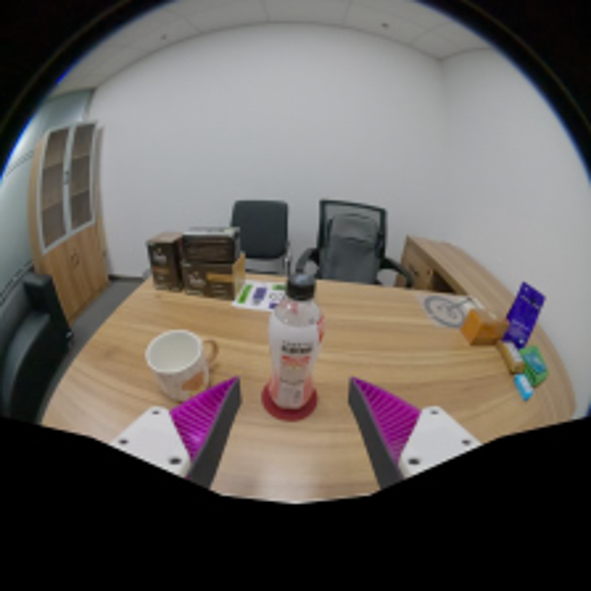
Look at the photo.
From where the picture was taken, the point at (246, 420) is about three hundred four millimetres away.
From where the picture was taken, the point at (291, 199) is about one thousand six hundred twenty-one millimetres away.
From where the picture was taken, the point at (299, 167) is about one thousand four hundred ninety-nine millimetres away.
From where the picture was taken, the point at (346, 484) is about two hundred twenty-one millimetres away.
From where the picture was taken, the point at (175, 188) is about one thousand five hundred sixty-two millimetres away.
From where the picture was taken, the point at (476, 299) is about six hundred seventy-eight millimetres away.
Measured in 3D, the distance from the point at (246, 420) to the point at (175, 188) is one thousand eight hundred eighty-four millimetres.
The vector from the point at (291, 199) to the point at (346, 484) has a length of one thousand seven hundred four millimetres.
